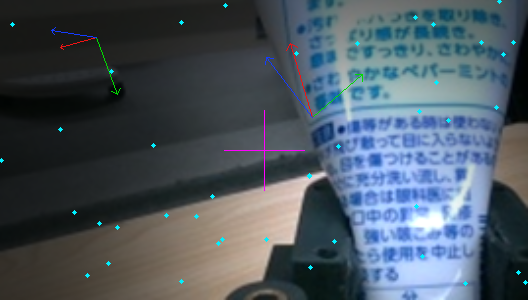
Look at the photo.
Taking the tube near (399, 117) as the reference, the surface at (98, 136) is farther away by 146 cm.
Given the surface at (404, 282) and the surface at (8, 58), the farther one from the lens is the surface at (8, 58).
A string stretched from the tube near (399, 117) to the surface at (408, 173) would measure 1 cm.
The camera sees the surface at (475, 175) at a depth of 8 cm.
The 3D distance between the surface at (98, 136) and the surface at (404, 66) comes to 154 cm.
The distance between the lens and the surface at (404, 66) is 8 cm.
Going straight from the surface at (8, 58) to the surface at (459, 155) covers 127 cm.
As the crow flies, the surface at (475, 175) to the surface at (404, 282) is 2 cm.
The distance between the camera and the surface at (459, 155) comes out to 8 cm.
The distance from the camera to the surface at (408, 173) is 8 cm.
